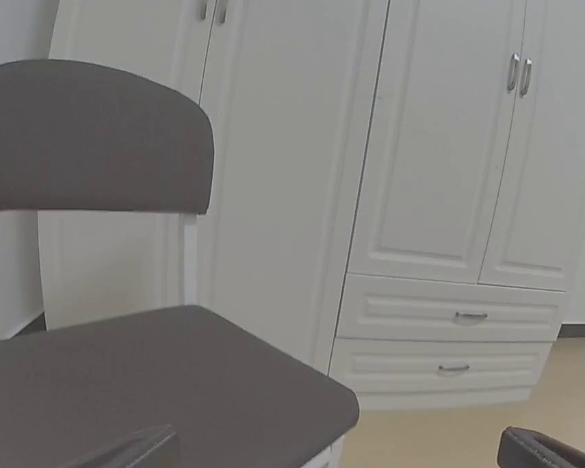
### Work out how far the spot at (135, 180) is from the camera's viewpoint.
513 millimeters

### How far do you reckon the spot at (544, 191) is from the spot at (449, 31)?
535 millimeters

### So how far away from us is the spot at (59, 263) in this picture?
826 millimeters

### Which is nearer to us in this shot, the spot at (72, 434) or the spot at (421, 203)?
the spot at (72, 434)

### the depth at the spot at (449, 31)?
786 millimeters

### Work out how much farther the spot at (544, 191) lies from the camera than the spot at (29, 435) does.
638 millimeters

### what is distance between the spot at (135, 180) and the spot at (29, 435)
366 millimeters

